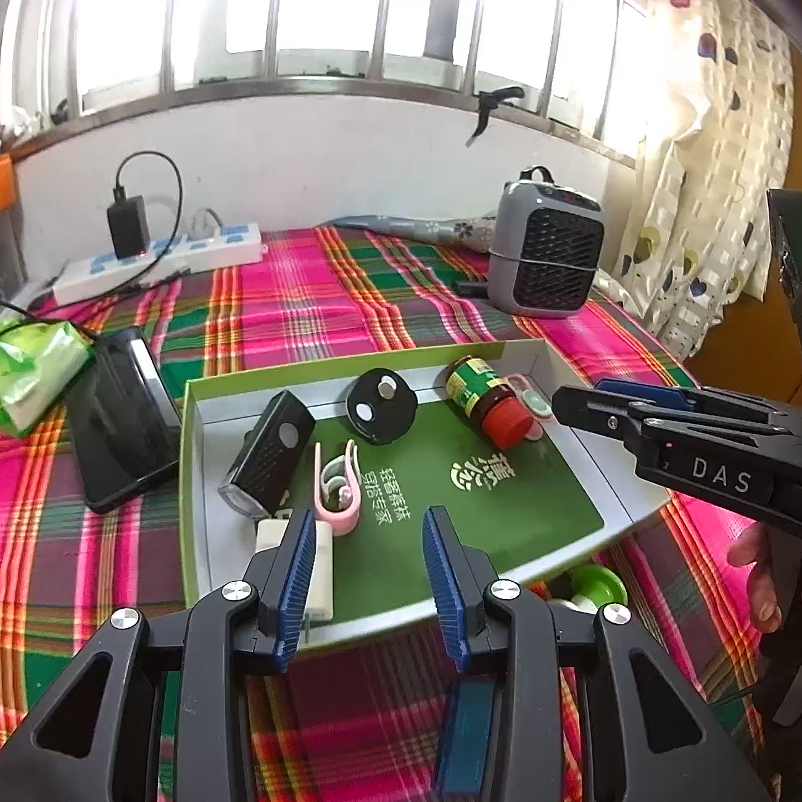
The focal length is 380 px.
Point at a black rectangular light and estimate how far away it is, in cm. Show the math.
Pixel: (268, 460)
Edges: (244, 442), (296, 468)
Size in the image = sqrt((296 - 244)^2 + (468 - 442)^2) = 58 px
Actual size ≈ 2.8 cm
Depth = focal length * actual size / size in the image = 380 * 2.8 / 58 = 18.3 cm
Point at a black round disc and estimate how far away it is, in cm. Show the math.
Pixel: (380, 406)
Edges: (355, 379), (404, 435)
Size in the image = sqrt((404 - 355)^2 + (435 - 379)^2) = 74 px
Actual size ≈ 4.1 cm
Depth = focal length * actual size / size in the image = 380 * 4.1 / 74 = 21.1 cm
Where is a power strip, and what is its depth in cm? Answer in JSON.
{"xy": [163, 264], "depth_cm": 33.7}
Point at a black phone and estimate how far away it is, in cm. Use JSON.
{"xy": [119, 420], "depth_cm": 19.9}
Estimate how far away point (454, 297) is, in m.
0.35
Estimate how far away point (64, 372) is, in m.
0.20
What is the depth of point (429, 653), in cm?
13.9
